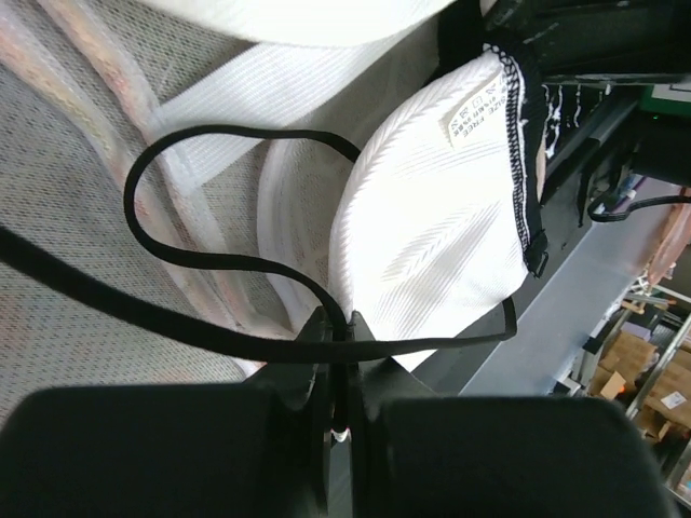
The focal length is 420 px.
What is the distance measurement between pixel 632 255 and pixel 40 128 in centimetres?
81.1

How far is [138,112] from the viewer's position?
0.111 m

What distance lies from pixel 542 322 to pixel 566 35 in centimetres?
40.9

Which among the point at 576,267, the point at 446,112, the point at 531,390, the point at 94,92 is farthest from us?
the point at 531,390

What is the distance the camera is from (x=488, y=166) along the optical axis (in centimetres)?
16.2

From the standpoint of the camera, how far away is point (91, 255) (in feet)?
0.402

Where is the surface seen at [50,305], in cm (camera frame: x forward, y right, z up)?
(12.1, -8.6, -1.2)

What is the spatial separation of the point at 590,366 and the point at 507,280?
73.5cm

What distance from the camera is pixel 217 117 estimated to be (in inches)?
4.91

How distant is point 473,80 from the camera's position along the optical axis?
139mm

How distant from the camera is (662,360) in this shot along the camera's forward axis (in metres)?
2.850

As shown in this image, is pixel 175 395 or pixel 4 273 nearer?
pixel 175 395

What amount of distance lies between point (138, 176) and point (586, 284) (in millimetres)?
591

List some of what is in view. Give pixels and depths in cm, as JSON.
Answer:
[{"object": "thin black strap", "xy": [218, 338], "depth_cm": 7.7}]

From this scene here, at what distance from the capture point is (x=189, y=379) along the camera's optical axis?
0.551 feet

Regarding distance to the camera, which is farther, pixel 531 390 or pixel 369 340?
pixel 531 390

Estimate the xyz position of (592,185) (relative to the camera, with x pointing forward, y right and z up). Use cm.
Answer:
(37.8, 22.2, 7.1)

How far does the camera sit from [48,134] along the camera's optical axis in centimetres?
10.3
